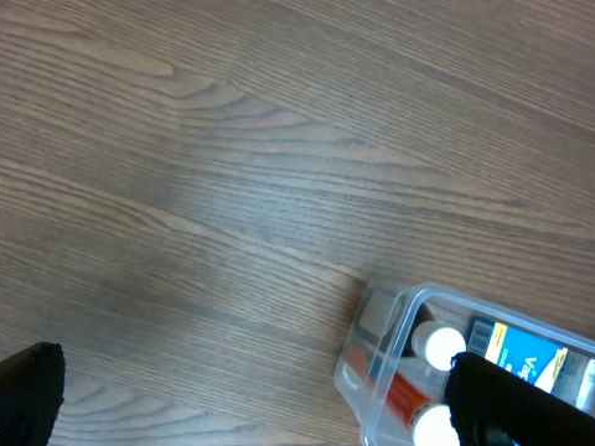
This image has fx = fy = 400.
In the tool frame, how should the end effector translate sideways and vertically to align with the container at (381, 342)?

Move the gripper 4.0 in to the right and 6.0 in down.

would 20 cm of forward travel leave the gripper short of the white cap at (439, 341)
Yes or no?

No

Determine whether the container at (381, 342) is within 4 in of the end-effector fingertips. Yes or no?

No

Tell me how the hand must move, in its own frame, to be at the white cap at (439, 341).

Using the gripper's own axes, the move from the fingertips to the white cap at (439, 341) is 4.9 in to the right, 4.7 in down and 5.4 in forward.

